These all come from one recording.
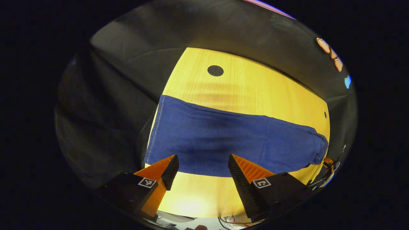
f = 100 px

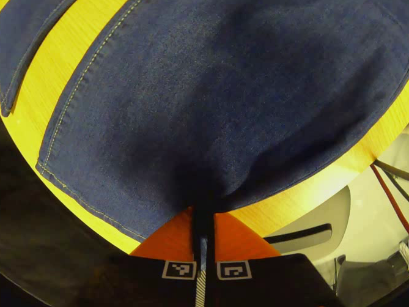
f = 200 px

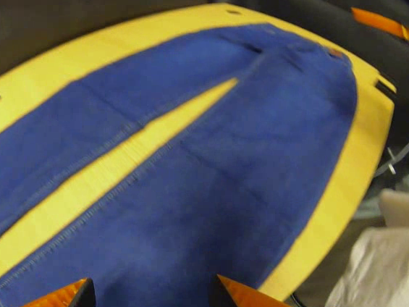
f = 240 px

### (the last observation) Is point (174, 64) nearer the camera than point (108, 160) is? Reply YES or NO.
NO

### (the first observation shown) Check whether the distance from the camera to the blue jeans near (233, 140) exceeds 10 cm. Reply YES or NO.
YES

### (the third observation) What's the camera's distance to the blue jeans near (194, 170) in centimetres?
Looks like 25 cm.

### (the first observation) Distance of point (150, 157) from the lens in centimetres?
18 cm, roughly.

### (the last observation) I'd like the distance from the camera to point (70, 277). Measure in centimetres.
It's 16 cm away.

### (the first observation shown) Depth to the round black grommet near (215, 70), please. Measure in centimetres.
The camera is 26 cm from the round black grommet near (215, 70).

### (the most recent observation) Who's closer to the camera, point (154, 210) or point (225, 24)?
Point (154, 210) is the nearer one.

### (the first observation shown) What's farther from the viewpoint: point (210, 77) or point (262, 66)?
point (262, 66)

